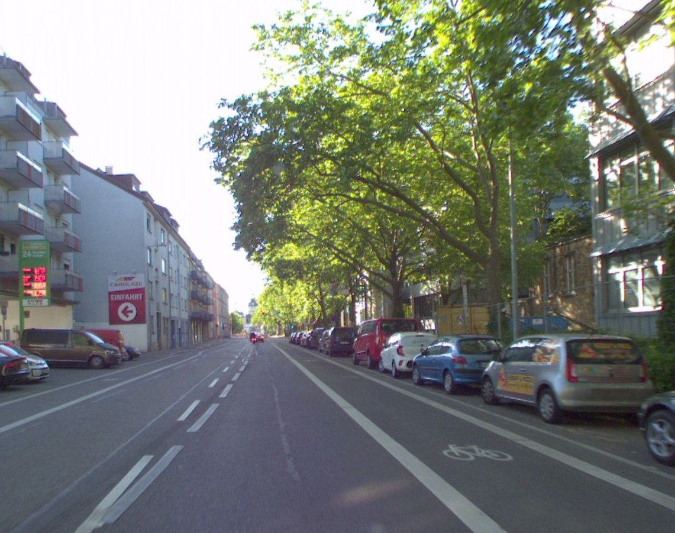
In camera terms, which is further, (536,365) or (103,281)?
(103,281)

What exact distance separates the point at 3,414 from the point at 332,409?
21.2 ft

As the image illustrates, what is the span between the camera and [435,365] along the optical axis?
15.0 metres

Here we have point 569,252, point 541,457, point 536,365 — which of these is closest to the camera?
point 541,457

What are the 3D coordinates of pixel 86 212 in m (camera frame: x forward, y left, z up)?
(44.94, 20.59, 4.39)

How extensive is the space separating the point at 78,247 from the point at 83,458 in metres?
36.8

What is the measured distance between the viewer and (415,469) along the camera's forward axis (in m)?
6.03

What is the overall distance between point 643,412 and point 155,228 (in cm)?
4959

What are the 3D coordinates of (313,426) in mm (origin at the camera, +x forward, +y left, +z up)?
(8617, 399, -2425)

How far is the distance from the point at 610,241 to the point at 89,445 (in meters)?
20.9

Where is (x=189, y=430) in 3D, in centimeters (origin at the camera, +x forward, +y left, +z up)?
(823, 226, -244)

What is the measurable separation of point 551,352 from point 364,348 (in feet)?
46.6

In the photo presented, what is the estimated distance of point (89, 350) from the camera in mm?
25626

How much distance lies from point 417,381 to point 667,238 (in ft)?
21.6

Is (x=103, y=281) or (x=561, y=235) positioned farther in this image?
(x=561, y=235)

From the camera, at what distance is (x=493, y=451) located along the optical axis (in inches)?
285

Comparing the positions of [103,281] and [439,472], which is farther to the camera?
[103,281]

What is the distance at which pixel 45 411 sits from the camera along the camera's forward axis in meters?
10.6

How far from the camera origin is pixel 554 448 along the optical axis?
24.5 ft

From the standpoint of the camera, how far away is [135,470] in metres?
5.85

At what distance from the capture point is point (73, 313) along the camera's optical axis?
135 ft

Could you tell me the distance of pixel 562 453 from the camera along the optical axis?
7.17 metres

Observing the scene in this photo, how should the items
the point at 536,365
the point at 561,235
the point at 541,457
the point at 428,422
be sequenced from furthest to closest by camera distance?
the point at 561,235
the point at 536,365
the point at 428,422
the point at 541,457
